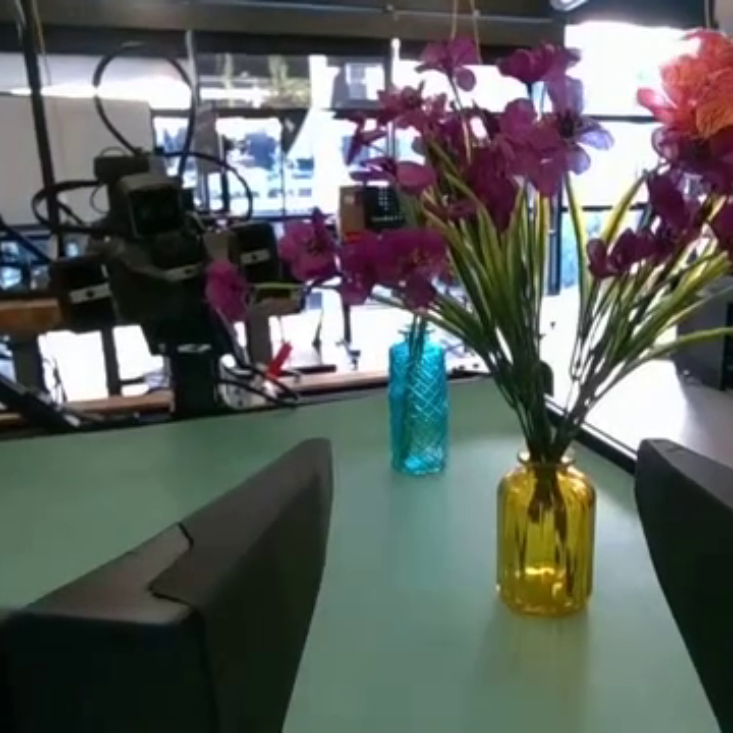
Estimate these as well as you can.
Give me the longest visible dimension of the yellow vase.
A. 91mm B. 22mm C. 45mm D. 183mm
A. 91mm
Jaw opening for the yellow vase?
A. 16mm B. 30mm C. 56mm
C. 56mm
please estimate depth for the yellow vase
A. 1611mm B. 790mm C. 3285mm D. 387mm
D. 387mm
